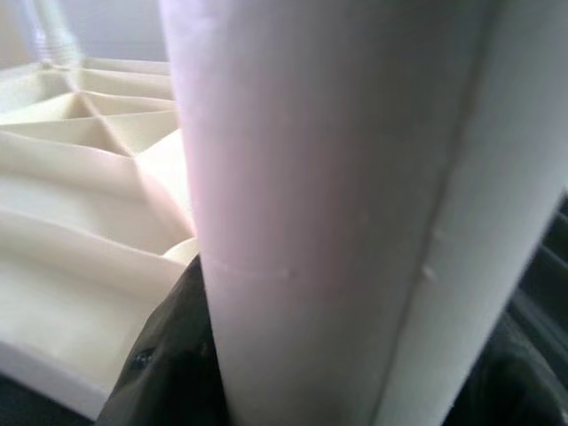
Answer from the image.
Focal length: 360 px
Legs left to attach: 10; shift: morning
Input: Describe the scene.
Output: A large, smooth, pale tapered object fills the middle of the view, very close to the camera, with black gripper parts on both sides of it. Behind it on the left is a cream-white panel with raised ribs. The image is rather blurry.
Input: Find the depth of the spot at <144, 358>. Answer in meters. Format: JSON
Output: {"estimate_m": 0.06}
Input: Depth estimate for the spot at <167, 345>, please. Answer in meters. Format: JSON
Output: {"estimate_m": 0.06}
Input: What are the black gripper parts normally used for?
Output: Grasping and holding objects
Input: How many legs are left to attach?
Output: There are 10 legs left to attach.
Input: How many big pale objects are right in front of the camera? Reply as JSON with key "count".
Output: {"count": 1}
Input: Tell me the distance from the viewpoint to the leg @ <336, 177>. Answer in meters. Format: JSON
Output: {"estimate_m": 0.05}
